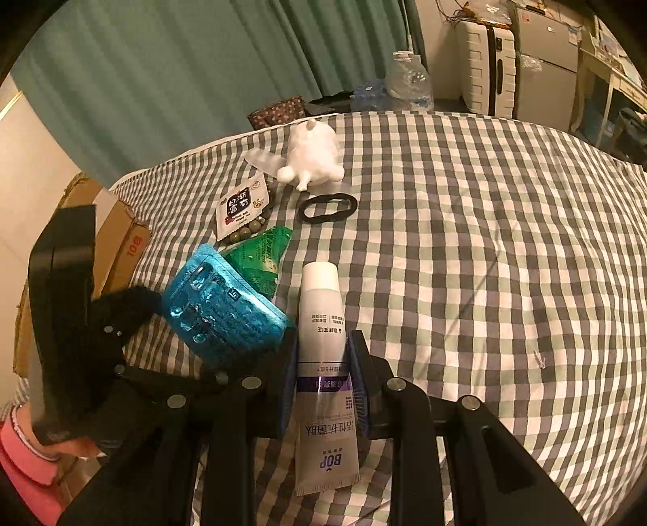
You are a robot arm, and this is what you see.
farther object (the surface at (380, 109) | the surface at (412, 166)) ... The surface at (380, 109)
depth at the surface at (349, 374) ... 10.2 centimetres
the surface at (430, 326) depth value ... 13.3 centimetres
the surface at (260, 164) distance from viewpoint ... 25.5 centimetres
less depth (the surface at (256, 213) vs the surface at (449, 167)) ... The surface at (449, 167)
